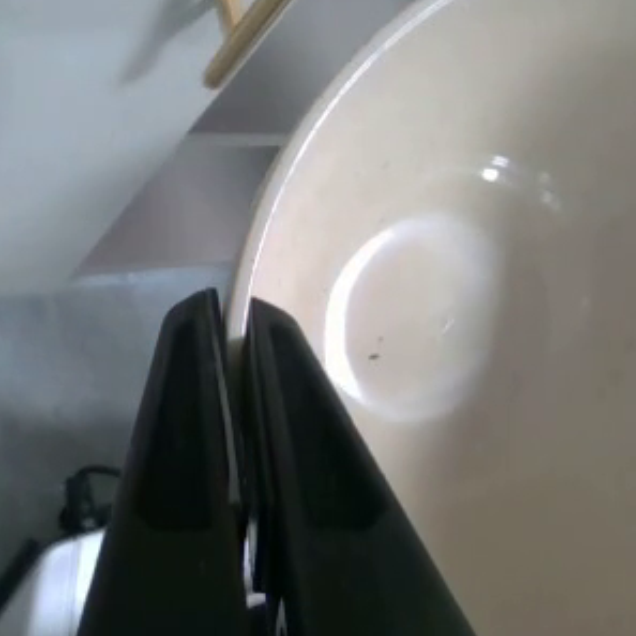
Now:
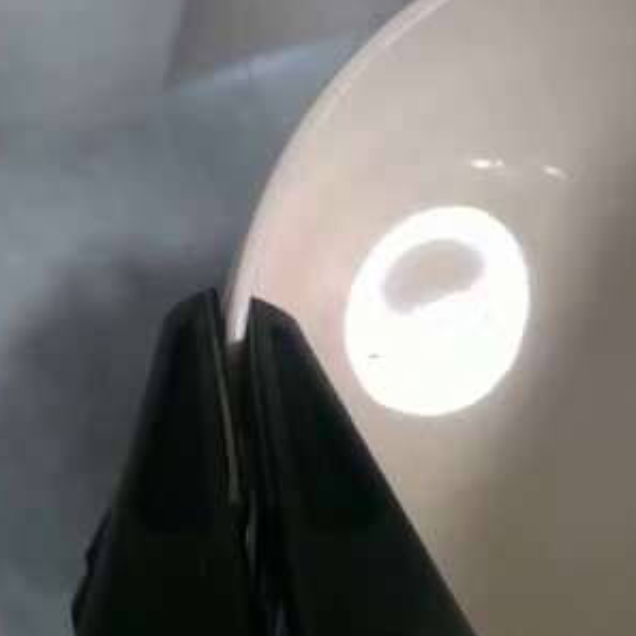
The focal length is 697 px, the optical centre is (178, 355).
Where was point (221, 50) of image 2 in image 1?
[117, 259]
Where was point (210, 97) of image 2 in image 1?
[94, 292]
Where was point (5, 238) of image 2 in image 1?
out of view
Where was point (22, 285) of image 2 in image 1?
out of view
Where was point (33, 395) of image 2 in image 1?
out of view
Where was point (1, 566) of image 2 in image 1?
out of view
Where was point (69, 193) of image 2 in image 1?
out of view
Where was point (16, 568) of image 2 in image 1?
out of view
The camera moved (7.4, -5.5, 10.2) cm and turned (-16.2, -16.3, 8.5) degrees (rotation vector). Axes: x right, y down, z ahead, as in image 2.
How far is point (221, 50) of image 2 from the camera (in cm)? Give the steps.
Match in image 1: (117, 259)
Lens distortion: small
Corrected for the turn = (117, 259) rotated by (16.2, 16.3, -8.5) degrees = (290, 36)
Shift in x = 290 - 221 = 69 px
Pixels from centre = 290 - 178 = 112 px
Depth = (focal length × move right - pixels from centre × move ahead) / shift = (697 × 7.4 - 112 × 10.2) / 69 = (5157.8 - 1142.4) / 69 = 4015.4 / 69 = 58.2 cm
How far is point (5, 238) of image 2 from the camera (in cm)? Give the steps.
Match in image 1: out of view, so can't triangulate
Estimated depth ≈ 68.1 cm
